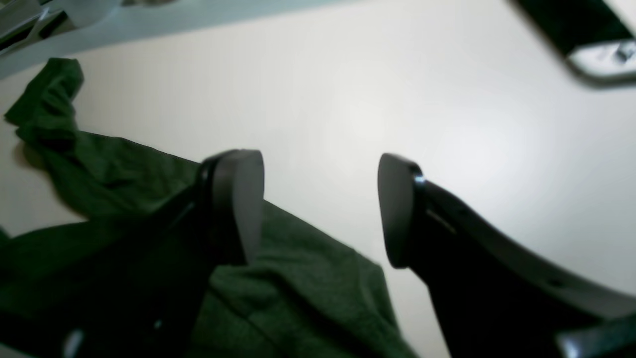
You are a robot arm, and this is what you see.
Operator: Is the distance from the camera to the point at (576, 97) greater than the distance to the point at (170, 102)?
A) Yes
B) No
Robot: B)
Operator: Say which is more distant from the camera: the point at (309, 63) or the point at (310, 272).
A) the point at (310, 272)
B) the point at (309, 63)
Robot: B)
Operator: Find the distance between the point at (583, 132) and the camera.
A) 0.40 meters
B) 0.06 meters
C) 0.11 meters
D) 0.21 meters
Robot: D)
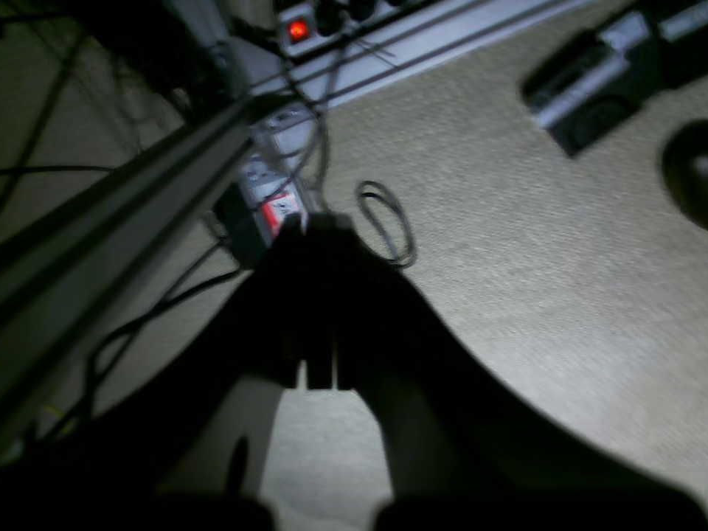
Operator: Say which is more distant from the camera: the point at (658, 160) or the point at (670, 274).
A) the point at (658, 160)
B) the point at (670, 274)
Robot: B)
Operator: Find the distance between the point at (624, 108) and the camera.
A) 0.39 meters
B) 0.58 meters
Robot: B)
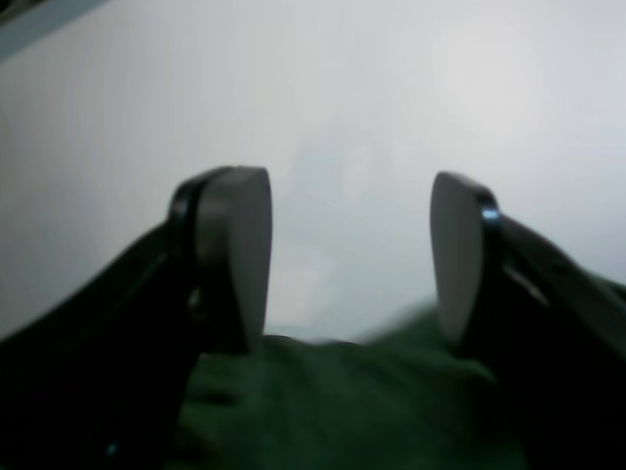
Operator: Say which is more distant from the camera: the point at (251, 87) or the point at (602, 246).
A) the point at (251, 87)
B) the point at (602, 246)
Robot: A)
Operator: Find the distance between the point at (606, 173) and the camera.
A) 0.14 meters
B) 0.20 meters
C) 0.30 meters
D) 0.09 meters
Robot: B)
